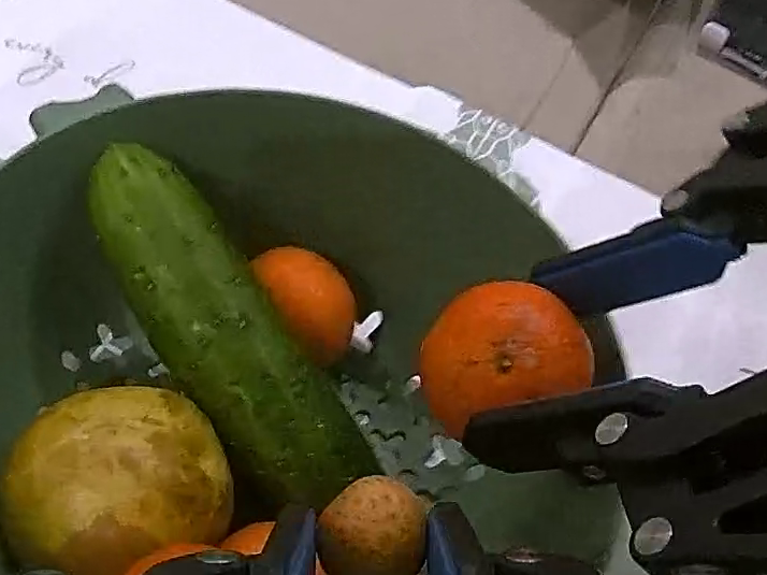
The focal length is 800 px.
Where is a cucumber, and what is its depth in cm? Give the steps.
Pixel: (223, 345)
Edges: (165, 363), (266, 293)
Size in pixels = √((266 − 165)² + (363 − 293)²) = 123 px
Actual size ≈ 3.5 cm
Distance from the camera = focal length × actual size ÷ size in pixels = 800 × 3.5 ÷ 123 = 22.8 cm
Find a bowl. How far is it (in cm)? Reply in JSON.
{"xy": [9, 316], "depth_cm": 22.7}
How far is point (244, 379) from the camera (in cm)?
21.7
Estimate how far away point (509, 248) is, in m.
0.240
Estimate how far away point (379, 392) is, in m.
0.282
